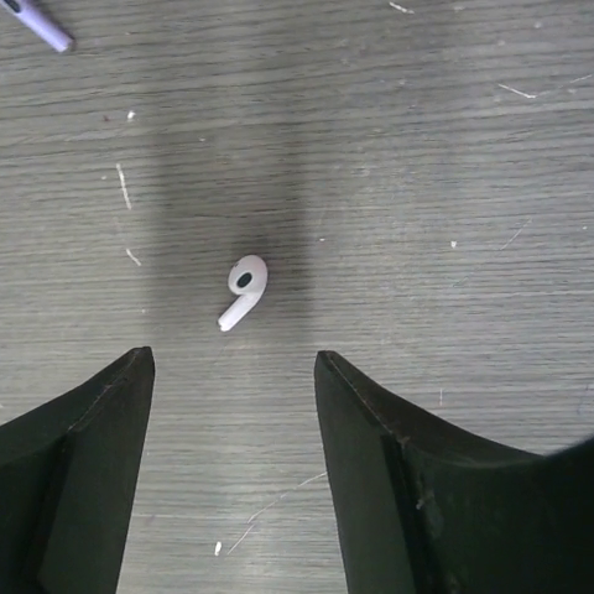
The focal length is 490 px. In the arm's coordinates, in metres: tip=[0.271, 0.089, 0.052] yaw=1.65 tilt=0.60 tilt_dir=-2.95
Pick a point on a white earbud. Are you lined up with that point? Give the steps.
White earbud: pixel (244, 287)
Where the gripper would land, going straight down: (242, 319)
Offset right in the picture ≈ 0.001 m
Offset up in the picture ≈ 0.015 m
Picture right, in the arm's axes = (cos(yaw), sin(yaw)) = (cos(1.65), sin(1.65)) = (-0.079, 0.997)
Picture up, in the arm's axes = (-sin(yaw), cos(yaw)) = (-0.997, -0.079)
Move = offset right · picture right + offset up · picture up = 0.001 · (-0.079, 0.997) + 0.015 · (-0.997, -0.079) = (-0.015, 0.000) m
New position = tip + move = (0.271, 0.089) + (-0.015, 0.000) = (0.256, 0.089) m
Distance to move = √((-0.015)² + 0.000²) = 0.015 m
Lined up (within 0.02 m)? 0.015 < 0.02, so yes
